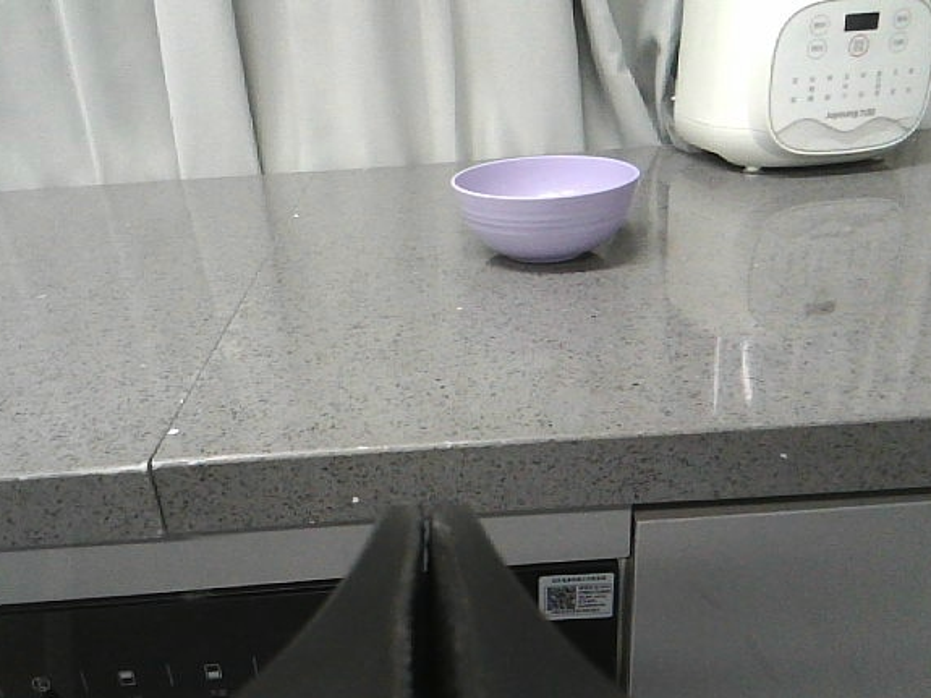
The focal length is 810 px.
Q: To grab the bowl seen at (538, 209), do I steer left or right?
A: Right, I think.
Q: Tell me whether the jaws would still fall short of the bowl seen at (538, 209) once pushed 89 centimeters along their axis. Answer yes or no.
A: no
